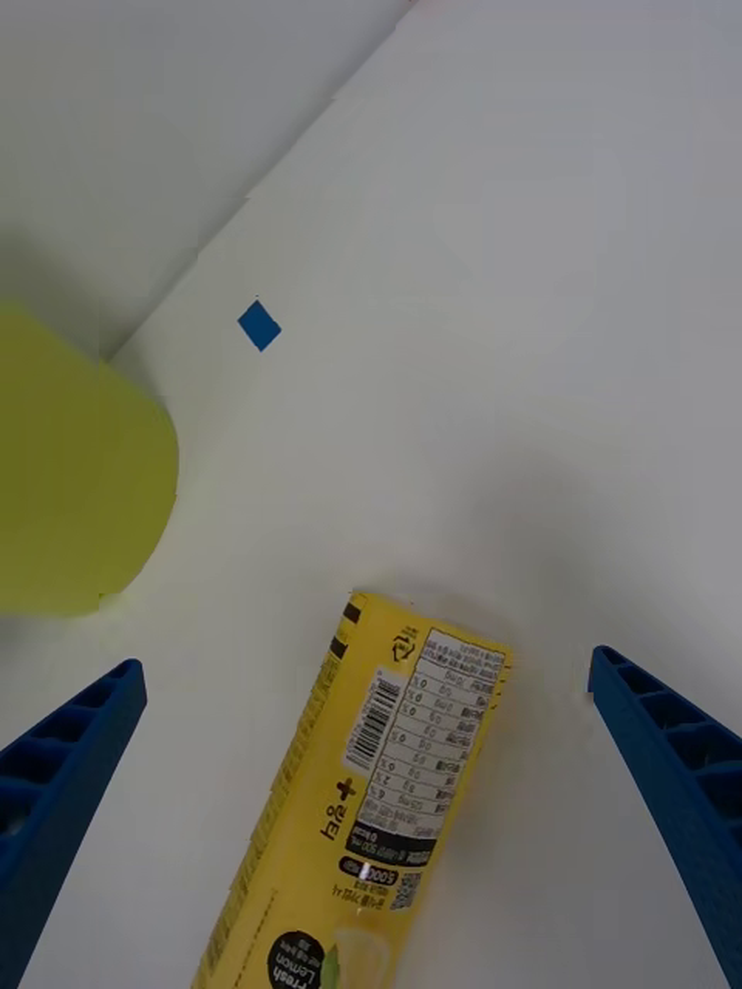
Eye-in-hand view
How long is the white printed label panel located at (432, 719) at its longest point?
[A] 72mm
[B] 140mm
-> A
